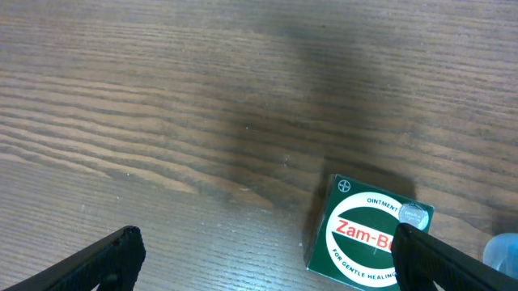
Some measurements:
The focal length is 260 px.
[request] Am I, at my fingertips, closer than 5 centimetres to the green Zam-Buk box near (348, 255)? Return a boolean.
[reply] False
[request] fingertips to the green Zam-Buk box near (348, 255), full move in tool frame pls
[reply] Right 5.4 centimetres; down 5.7 centimetres; forward 4.3 centimetres
